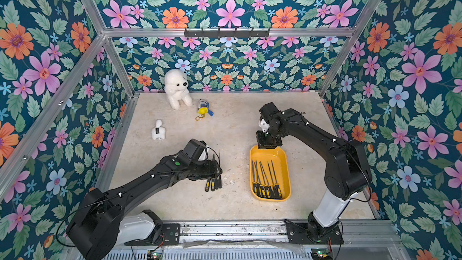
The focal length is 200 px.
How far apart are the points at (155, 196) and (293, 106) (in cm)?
87.4
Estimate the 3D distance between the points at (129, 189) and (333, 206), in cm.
55.5
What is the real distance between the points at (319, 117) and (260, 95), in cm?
35.2
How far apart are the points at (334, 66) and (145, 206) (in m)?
1.170
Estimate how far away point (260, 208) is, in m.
0.820
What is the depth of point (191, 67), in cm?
113.6
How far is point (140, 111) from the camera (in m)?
1.146
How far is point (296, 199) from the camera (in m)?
0.840
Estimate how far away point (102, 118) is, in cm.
99.9
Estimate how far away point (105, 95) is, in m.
1.023
